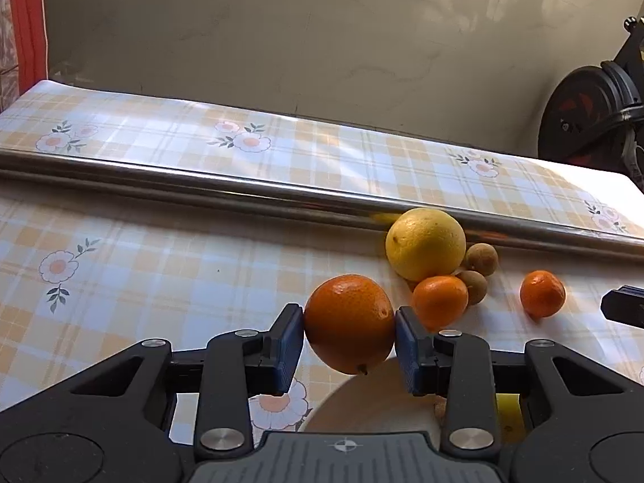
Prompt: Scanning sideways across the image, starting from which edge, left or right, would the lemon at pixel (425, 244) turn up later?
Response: left

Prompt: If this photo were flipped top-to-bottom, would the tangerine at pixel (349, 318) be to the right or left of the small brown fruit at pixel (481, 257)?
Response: left

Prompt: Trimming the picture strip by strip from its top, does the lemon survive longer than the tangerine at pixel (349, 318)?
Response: no

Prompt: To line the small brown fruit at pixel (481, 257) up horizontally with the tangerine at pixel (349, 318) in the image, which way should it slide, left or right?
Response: left

